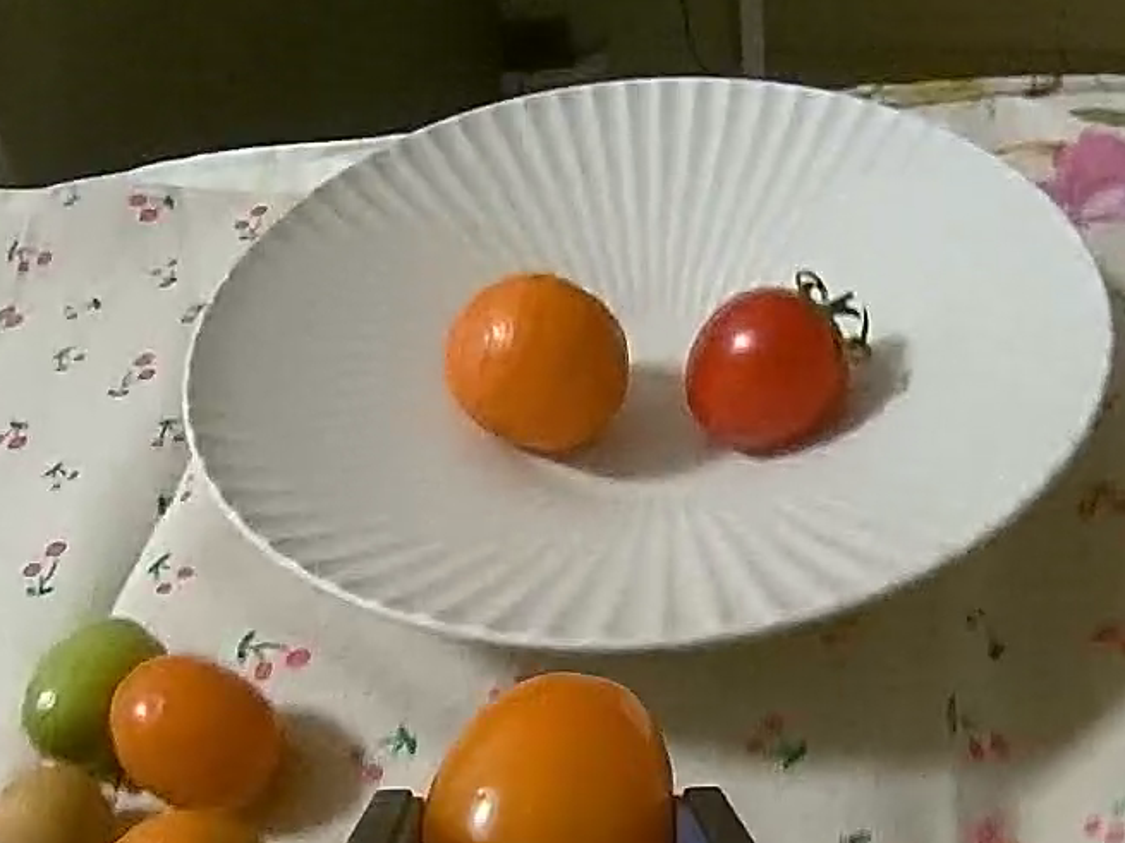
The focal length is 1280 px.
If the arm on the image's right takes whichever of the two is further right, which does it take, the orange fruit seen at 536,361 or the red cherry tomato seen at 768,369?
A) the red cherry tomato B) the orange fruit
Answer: A) the red cherry tomato
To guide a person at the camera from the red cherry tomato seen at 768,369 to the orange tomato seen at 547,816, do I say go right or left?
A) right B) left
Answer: B) left
